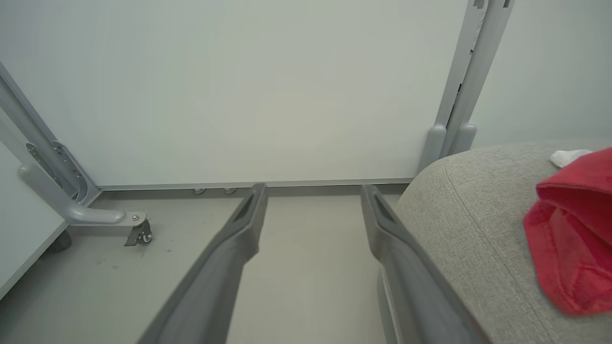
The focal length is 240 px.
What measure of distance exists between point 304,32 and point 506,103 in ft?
1.480

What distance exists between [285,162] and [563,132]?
67.0 cm

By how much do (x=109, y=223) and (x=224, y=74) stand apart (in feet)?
1.584

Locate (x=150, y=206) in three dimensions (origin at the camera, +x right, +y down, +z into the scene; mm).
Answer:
(-489, 108, 730)

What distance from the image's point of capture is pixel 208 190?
76.9cm

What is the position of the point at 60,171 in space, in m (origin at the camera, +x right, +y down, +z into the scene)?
(-0.675, -0.002, 0.618)

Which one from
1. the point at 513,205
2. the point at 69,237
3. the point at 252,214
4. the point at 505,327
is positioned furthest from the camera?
the point at 69,237

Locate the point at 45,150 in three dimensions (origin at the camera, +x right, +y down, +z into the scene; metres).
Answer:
(-0.676, -0.057, 0.575)

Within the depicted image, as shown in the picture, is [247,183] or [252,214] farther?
[247,183]

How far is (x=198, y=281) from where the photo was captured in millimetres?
64

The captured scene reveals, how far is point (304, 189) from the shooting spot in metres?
0.733

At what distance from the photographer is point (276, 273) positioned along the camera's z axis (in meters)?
0.528

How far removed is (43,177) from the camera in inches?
20.21

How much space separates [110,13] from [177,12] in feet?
0.428

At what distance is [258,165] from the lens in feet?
2.042

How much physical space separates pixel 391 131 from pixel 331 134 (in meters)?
0.141

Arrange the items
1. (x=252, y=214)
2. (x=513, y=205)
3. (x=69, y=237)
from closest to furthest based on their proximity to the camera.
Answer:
(x=252, y=214) < (x=513, y=205) < (x=69, y=237)

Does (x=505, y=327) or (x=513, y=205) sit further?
(x=513, y=205)

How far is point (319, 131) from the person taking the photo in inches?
21.77

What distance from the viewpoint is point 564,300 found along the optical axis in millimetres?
137

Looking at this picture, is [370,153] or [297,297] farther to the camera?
[370,153]

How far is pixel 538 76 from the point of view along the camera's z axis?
1.487ft

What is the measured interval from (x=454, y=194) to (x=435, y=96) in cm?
32.5
